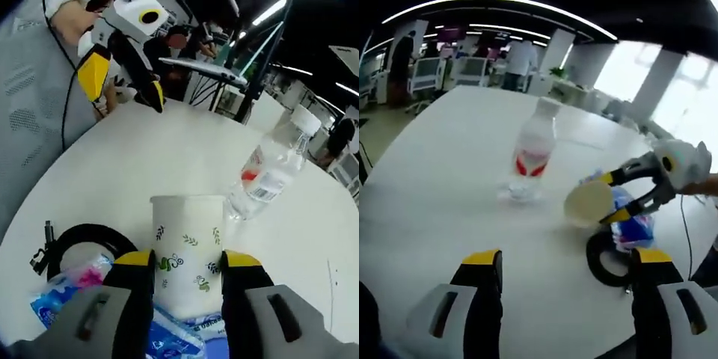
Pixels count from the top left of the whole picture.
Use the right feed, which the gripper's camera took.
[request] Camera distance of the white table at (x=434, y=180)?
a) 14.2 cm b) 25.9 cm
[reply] b
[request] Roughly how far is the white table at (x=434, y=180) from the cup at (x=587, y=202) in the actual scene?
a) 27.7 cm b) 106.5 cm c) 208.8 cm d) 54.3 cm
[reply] a
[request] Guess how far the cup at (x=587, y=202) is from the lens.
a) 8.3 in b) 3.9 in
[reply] a
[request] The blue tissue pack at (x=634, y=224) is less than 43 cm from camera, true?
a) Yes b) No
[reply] a
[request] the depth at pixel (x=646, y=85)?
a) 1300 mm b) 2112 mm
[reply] b
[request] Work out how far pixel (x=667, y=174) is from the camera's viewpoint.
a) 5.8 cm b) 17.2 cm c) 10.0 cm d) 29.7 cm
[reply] b
